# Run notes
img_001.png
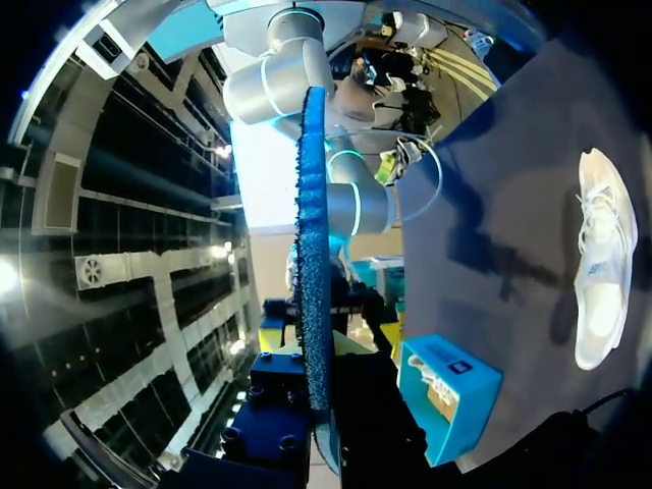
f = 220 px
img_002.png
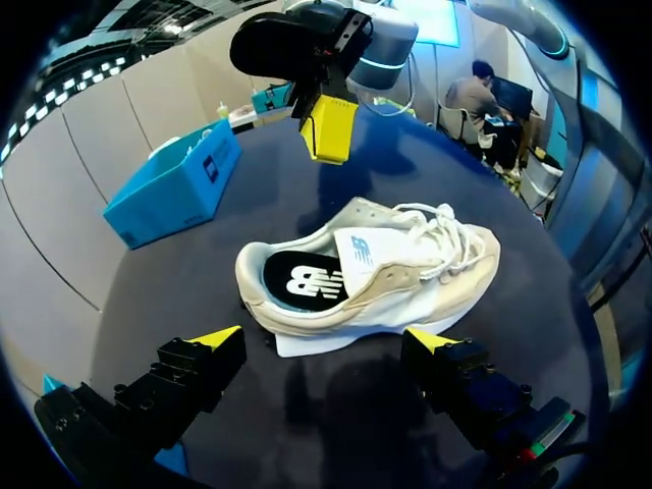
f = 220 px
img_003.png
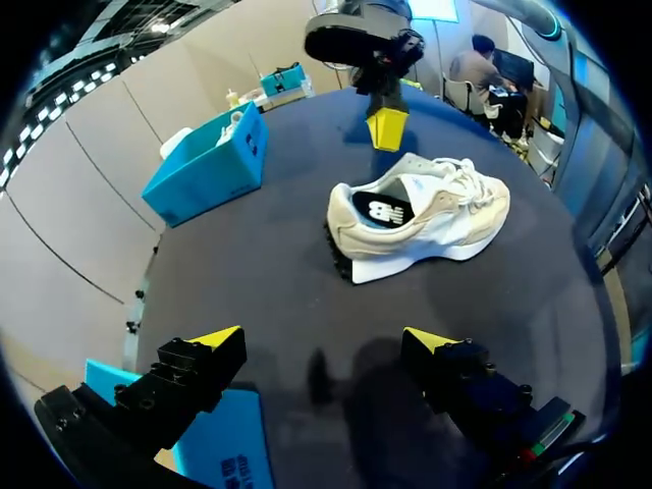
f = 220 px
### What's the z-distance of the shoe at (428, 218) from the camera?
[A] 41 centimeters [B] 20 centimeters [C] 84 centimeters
[B]

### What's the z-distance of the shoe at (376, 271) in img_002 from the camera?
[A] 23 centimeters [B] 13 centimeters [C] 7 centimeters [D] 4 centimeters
[B]

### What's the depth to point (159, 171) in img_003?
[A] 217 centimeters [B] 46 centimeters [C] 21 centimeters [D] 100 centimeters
[B]

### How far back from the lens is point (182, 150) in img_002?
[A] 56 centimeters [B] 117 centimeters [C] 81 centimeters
[A]

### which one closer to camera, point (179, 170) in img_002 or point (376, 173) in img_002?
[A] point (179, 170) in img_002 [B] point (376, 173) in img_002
[A]

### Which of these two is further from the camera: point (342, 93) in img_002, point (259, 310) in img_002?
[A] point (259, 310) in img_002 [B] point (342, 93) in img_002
[A]

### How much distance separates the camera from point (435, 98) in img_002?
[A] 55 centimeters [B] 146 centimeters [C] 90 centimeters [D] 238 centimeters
[B]

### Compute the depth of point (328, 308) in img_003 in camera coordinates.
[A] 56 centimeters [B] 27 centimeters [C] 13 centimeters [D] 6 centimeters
[B]

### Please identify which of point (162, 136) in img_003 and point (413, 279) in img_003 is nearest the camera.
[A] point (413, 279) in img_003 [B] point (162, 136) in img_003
[A]

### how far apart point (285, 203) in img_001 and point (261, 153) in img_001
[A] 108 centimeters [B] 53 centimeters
[B]

